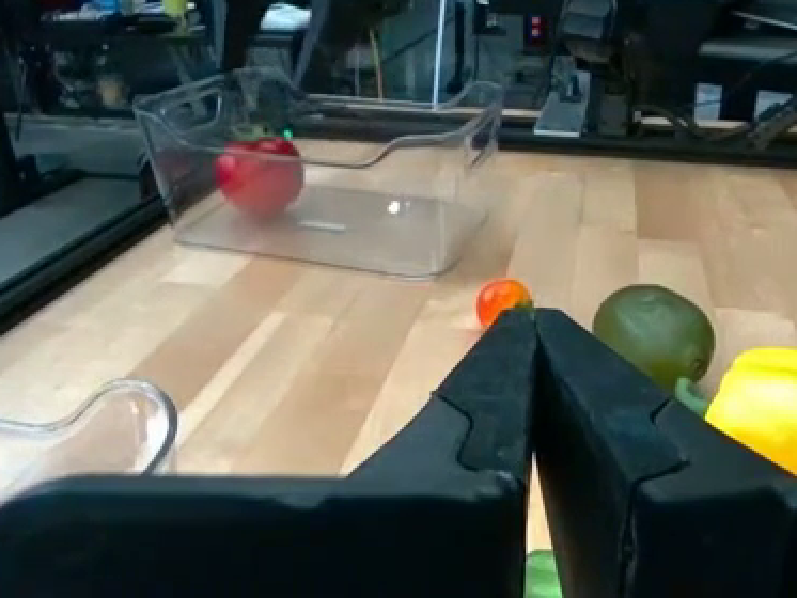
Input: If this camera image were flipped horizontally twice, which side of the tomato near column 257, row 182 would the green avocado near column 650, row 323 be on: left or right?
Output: right
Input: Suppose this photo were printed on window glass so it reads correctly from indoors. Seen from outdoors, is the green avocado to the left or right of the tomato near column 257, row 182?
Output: left
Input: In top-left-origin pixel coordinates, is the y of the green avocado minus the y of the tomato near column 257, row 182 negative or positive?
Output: positive
